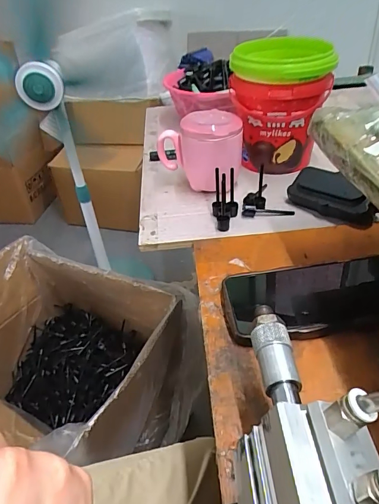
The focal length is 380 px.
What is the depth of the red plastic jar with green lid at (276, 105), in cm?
53.4
